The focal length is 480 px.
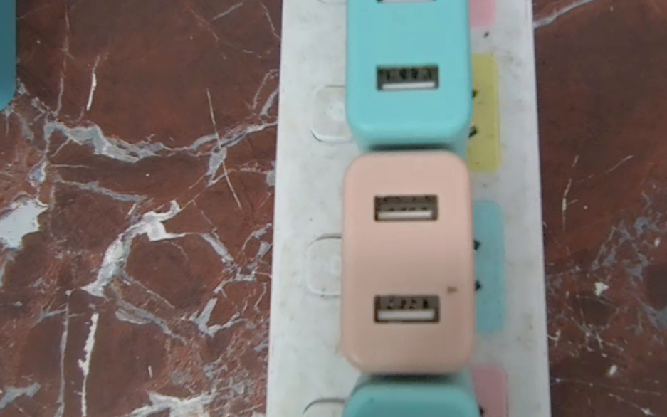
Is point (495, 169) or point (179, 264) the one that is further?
point (179, 264)

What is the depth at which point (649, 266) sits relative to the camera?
149 millimetres

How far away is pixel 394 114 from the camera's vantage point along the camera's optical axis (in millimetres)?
94

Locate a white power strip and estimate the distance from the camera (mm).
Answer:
[301, 173], 146 mm

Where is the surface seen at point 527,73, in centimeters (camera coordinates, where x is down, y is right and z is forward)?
(-3.7, 5.8, 13.5)

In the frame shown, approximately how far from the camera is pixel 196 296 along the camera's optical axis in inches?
7.07

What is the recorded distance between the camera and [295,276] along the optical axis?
142mm

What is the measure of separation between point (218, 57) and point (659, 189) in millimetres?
166

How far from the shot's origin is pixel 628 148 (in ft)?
0.51

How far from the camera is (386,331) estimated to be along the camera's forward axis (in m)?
0.09

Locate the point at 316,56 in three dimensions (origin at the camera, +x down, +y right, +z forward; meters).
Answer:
(-0.044, -0.004, 0.148)

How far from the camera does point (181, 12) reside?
0.20 m

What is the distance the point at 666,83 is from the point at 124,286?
0.669ft

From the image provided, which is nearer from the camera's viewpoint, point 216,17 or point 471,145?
point 471,145

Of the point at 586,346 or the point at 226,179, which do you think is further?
the point at 226,179

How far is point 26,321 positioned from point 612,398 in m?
0.20

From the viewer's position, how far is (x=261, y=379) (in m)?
0.17

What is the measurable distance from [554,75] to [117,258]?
0.17 m
